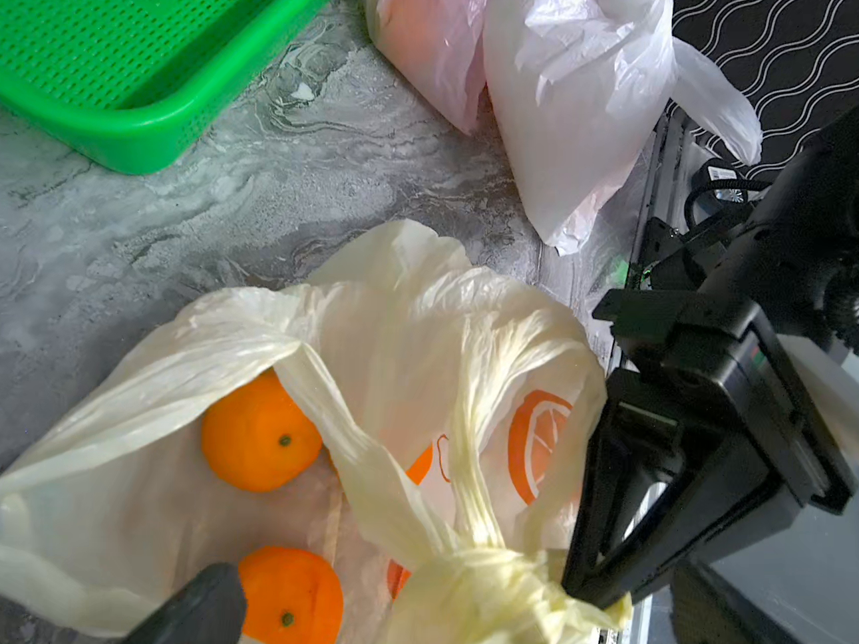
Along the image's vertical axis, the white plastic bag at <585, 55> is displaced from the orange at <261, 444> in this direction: up.
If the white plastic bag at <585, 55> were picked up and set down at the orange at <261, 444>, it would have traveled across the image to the left.
